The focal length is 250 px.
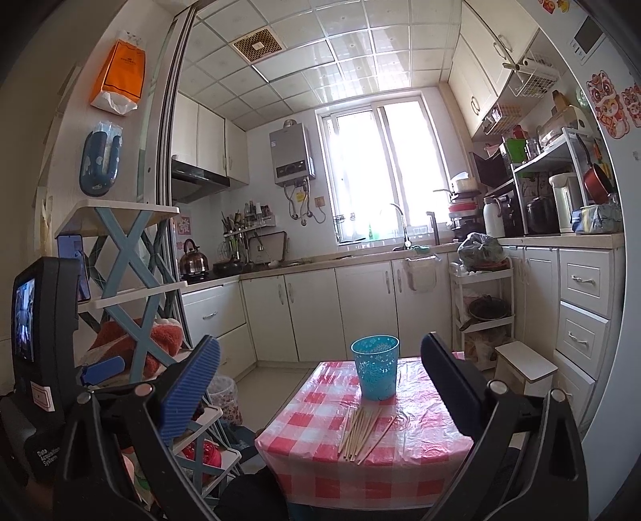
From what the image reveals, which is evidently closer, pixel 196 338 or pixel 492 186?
pixel 196 338

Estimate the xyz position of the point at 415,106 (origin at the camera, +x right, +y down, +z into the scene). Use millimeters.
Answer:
(933, -1588, 1906)

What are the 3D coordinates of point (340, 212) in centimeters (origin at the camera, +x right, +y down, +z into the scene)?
(17.9, -51.0, 219.1)

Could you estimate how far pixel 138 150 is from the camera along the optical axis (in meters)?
0.626

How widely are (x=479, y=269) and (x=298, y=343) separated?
131.0 cm

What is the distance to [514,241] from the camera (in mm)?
1040

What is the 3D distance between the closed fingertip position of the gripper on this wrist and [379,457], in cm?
43.6

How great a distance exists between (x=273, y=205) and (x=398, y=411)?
2095 mm

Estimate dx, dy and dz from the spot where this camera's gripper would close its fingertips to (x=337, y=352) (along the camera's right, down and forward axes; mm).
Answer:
(116, 557, 1546)

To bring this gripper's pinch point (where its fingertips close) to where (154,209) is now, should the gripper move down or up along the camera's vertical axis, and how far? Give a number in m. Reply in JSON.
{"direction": "up", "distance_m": 0.153}

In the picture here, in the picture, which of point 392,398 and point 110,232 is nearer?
point 110,232

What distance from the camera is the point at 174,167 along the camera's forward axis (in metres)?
1.300

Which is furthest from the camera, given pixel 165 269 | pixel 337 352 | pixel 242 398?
pixel 337 352

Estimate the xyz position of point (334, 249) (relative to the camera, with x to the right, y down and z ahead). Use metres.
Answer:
(0.121, -0.168, 2.166)

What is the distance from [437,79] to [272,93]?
1550 millimetres

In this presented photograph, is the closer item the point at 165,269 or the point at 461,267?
the point at 165,269

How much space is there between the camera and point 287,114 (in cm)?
214.7

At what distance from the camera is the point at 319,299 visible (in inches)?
65.72

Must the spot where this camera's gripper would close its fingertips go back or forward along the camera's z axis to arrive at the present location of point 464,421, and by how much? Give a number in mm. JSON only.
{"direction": "back", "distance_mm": 58}

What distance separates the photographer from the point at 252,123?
2178 mm

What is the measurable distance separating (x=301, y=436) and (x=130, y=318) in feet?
1.471

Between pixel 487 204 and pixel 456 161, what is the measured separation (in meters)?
0.689

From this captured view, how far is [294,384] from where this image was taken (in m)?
1.558

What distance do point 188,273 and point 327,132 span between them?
1823 mm

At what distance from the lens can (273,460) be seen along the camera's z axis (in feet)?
1.386

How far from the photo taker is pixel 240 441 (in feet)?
3.120

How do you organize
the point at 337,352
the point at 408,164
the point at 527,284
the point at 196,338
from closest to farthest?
the point at 527,284 < the point at 196,338 < the point at 337,352 < the point at 408,164
